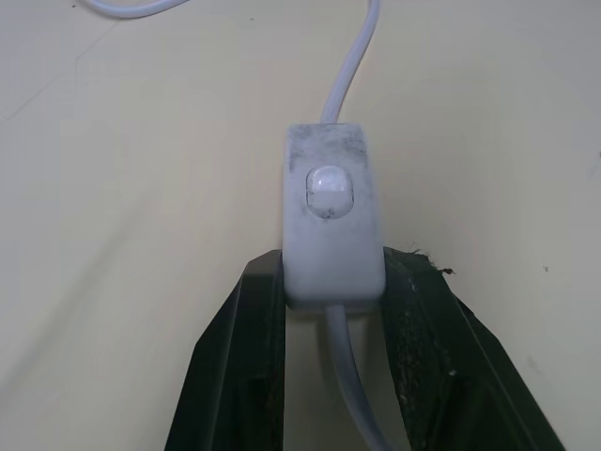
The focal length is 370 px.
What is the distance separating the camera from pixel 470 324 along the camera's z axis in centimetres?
6.4

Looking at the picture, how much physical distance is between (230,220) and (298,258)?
47 millimetres

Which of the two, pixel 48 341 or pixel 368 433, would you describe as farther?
pixel 48 341

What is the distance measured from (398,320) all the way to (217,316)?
0.04m

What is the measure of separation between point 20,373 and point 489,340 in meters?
0.13

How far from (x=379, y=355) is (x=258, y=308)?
0.137ft

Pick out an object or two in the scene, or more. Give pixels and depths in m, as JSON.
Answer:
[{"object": "small white switch", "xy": [331, 226], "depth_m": 0.087}]

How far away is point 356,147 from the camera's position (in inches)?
3.91

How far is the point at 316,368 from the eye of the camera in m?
0.09

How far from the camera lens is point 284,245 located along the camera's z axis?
3.47 inches

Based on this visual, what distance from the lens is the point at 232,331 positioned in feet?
0.22

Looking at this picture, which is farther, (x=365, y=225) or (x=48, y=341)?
(x=48, y=341)

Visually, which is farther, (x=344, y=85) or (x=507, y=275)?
(x=344, y=85)

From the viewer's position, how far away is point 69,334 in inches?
4.55

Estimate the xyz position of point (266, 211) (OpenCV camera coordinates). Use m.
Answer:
(-0.011, -0.005, 0.123)

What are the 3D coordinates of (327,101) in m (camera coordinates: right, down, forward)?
(0.010, -0.048, 0.142)

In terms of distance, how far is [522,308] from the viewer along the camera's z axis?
0.315 ft

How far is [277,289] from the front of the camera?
74mm
